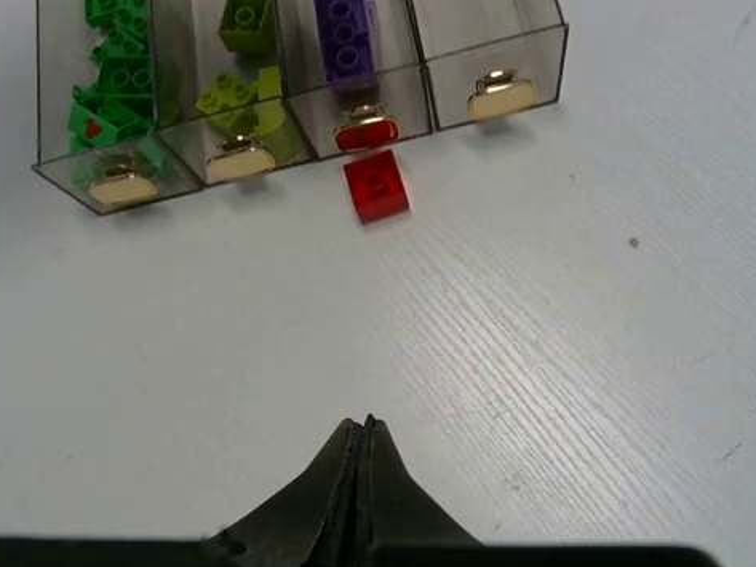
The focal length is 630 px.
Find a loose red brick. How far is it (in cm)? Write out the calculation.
Location: (376, 186)
Endpoints: (366, 157), (386, 218)
Apparent size = sqrt((386 - 366)^2 + (218 - 157)^2) = 64 px
Real size ≈ 3.8 cm
Depth = focal length * real size / apparent size = 630 * 3.8 / 64 = 37.4 cm
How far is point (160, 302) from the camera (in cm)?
40.7
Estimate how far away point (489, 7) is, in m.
0.415
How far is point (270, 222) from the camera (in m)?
0.407
